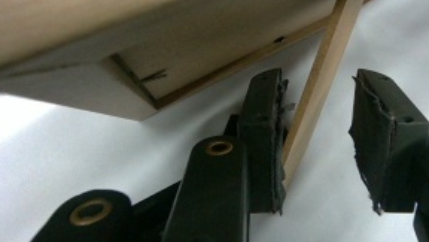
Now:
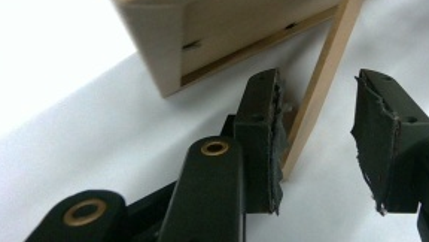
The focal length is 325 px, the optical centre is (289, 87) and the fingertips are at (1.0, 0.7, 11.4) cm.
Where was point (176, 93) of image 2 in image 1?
[153, 115]
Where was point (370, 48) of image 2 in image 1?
[364, 58]
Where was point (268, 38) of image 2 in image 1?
[256, 52]
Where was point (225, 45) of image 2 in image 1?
[200, 68]
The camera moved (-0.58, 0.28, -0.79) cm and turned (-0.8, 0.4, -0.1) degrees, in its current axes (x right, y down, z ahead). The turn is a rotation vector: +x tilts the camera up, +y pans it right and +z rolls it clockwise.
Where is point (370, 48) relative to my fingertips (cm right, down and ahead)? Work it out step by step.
In image 1: (364, 58)
Lens distortion: small
Corrected for the turn = (364, 58) rotated by (0.8, -0.4, 0.1) degrees = (362, 54)
Shift in x = 362 - 370 = -8 px, too small to triangulate
Depth: about 17.9 cm
Right of the camera = (x - centre x) * depth / focal length = (370 - 289) * 17.9 / 325 = 4.5 cm
Down from the camera = (y - centre y) * depth / focal length = (48 - 87) * 17.9 / 325 = -2.1 cm
From the fingertips = (right, down, depth) - fingertips = (4.5, -2.1, 17.9) - (1.0, 0.7, 11.4) = (3.5, -2.8, 6.5) cm
Is that point where the fingertips would close? no
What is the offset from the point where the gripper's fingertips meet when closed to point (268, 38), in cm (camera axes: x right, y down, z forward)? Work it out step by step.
In image 1: (256, 52)
Lens distortion: small
Corrected for the turn = (256, 52) rotated by (0.8, -0.4, 0.1) degrees = (254, 47)
Shift in x = 254 - 268 = -14 px
Pixels from centre = 254 - 289 = -35 px
Depth = (focal length * move right - pixels from centre * move ahead) / shift = (325 * (-0.58) - (-35) * (-0.79)) / (-14) = (-188.5 - 27.65) / (-14) = -216.15 / (-14) = 15.4 cm
Right of the camera = (x - centre x) * depth / focal length = (268 - 289) * 15.4 / 325 = -1.0 cm
Down from the camera = (y - centre y) * depth / focal length = (38 - 87) * 15.4 / 325 = -2.3 cm
From the fingertips = (right, down, depth) - fingertips = (-1.0, -2.3, 15.4) - (1.0, 0.7, 11.4) = (-2.0, -3.0, 4.0) cm
Is that point where the fingertips would close? no
